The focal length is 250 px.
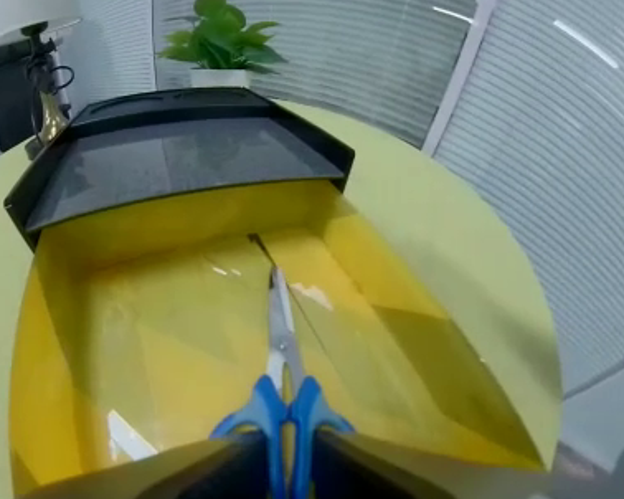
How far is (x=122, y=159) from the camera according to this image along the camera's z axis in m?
0.151

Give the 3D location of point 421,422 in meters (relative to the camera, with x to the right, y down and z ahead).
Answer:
(0.069, 0.098, 0.120)

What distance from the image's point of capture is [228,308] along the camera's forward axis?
14.7 centimetres

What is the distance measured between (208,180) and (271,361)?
11.2cm

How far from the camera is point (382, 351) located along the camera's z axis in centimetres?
15.0

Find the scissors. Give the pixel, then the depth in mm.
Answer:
[279,382], 119 mm

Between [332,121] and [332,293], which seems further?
[332,121]

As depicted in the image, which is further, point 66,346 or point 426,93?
point 426,93

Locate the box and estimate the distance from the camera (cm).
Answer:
[80,351], 9.6 cm

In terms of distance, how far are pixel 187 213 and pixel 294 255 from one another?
84mm

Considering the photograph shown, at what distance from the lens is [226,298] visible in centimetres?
15.3

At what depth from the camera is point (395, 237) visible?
0.888ft

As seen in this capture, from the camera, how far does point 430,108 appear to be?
61.4 centimetres

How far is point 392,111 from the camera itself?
0.666m

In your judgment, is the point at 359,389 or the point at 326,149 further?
the point at 326,149

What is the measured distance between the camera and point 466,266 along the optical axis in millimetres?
267

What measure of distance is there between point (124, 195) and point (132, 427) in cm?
12.5

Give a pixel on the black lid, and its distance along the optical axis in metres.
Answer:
(169,157), 0.159 metres

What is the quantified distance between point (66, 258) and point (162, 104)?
0.182 meters

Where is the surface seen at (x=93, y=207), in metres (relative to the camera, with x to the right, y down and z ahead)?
(-0.117, -0.029, 0.108)
